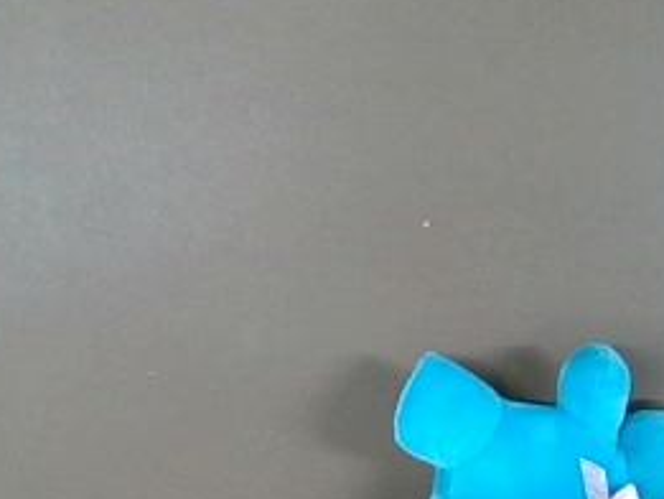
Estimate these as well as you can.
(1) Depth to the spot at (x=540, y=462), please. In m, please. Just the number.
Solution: 0.501
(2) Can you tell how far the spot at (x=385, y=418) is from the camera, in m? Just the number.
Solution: 0.541
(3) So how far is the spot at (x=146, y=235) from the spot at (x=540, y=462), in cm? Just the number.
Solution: 24.1
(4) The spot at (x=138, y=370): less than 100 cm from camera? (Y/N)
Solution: Y
